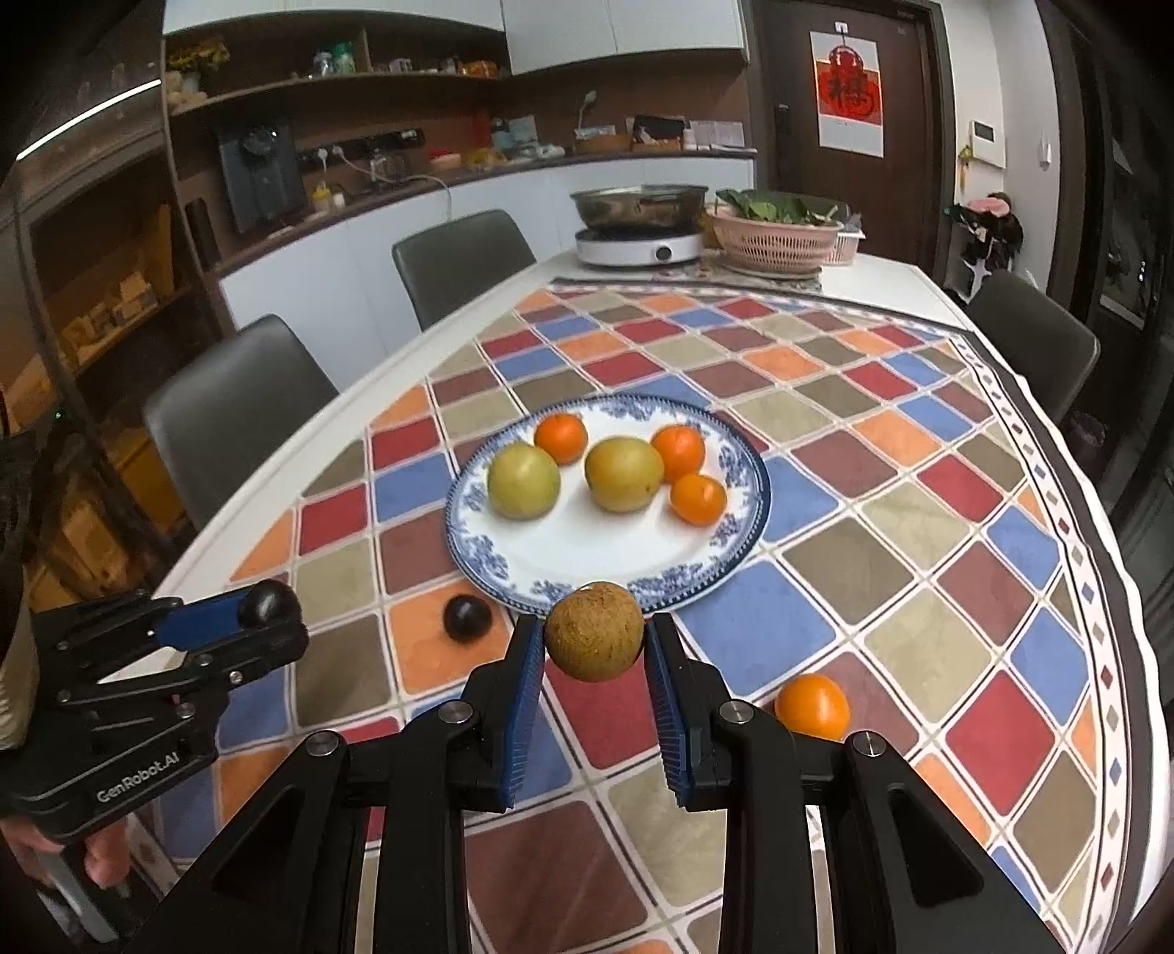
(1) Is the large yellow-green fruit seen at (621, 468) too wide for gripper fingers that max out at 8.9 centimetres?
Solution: no
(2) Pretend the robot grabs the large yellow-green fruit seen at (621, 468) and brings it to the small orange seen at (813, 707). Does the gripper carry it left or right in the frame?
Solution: right
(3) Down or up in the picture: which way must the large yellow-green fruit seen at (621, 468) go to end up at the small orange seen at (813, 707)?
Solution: down
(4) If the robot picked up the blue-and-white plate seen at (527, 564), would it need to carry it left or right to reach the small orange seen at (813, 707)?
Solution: right
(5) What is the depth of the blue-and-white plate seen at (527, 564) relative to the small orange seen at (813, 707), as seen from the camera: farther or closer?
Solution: farther
